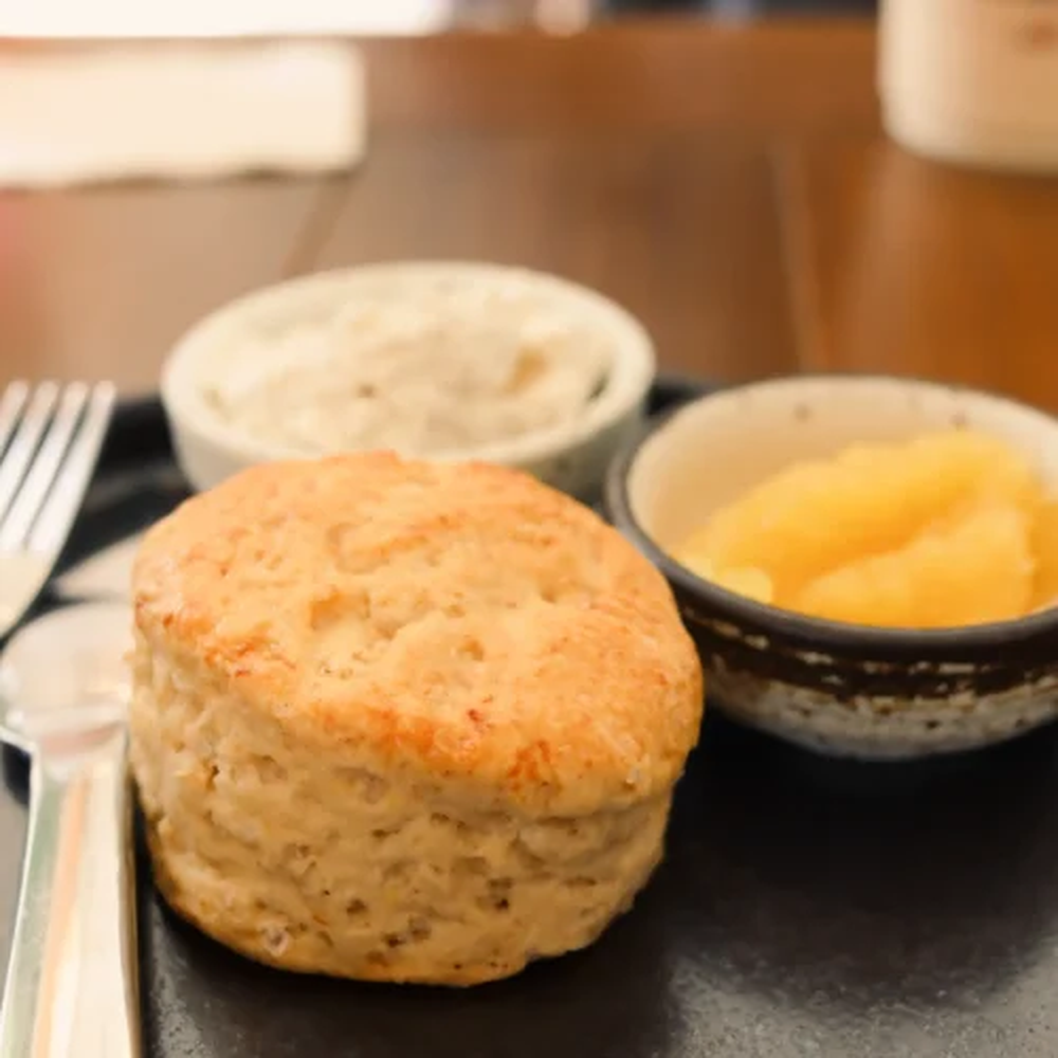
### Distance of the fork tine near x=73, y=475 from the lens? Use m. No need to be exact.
0.34 metres.

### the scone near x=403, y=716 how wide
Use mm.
63 millimetres.

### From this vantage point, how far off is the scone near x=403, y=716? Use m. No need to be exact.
0.25 metres.

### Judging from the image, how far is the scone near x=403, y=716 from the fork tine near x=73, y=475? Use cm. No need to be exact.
11 centimetres.

